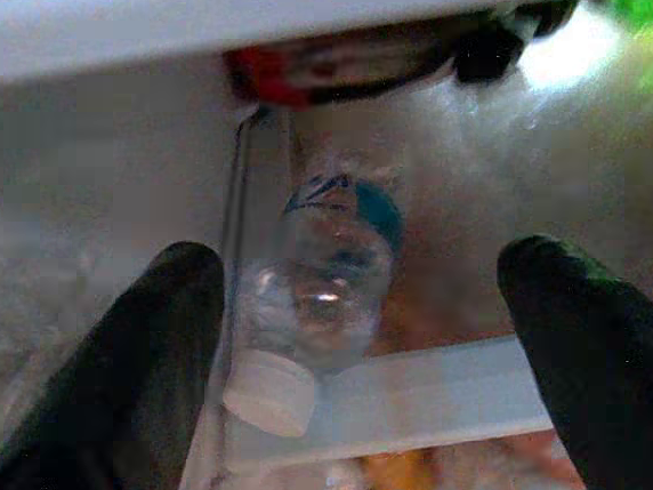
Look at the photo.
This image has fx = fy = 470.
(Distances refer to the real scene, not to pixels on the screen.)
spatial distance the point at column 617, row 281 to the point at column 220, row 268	77 millimeters
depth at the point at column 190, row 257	92 millimeters
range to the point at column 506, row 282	97 millimeters
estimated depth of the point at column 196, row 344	81 millimeters
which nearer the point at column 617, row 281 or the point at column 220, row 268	the point at column 617, row 281
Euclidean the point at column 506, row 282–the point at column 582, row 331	28 millimeters
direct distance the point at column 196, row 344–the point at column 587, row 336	62 millimeters
